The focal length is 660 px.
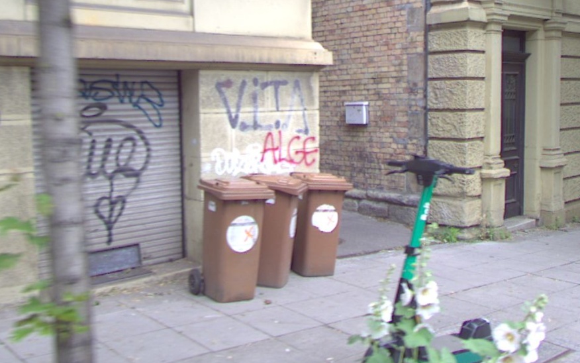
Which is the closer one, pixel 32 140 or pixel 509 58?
pixel 32 140

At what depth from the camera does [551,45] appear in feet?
32.6

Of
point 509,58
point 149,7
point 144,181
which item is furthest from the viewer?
point 509,58

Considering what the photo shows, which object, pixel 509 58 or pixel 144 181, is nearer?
pixel 144 181

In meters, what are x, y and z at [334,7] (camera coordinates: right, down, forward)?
(0.67, -2.61, 10.15)

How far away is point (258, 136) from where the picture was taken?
621cm

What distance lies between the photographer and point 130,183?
5.64 meters

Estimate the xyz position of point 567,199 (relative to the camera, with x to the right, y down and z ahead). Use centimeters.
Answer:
(419, 25, 1026)

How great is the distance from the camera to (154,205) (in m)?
5.82

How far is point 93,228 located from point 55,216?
1.13 feet

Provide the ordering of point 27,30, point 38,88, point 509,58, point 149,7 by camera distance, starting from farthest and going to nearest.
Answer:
point 509,58
point 149,7
point 38,88
point 27,30

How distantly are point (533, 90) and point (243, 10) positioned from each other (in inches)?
226

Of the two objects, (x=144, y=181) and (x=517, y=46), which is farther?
(x=517, y=46)

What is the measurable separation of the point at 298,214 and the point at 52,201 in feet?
6.81

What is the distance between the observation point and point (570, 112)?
10.5 meters

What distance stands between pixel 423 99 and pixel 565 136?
283 centimetres

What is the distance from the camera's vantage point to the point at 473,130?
28.4 feet

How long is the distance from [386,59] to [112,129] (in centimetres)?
517

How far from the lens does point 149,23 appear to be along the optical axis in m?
5.36

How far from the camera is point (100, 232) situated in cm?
549

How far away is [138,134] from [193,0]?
1235mm

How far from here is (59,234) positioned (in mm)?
5226

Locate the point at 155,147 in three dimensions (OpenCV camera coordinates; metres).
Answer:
(-1.21, -0.29, 5.78)
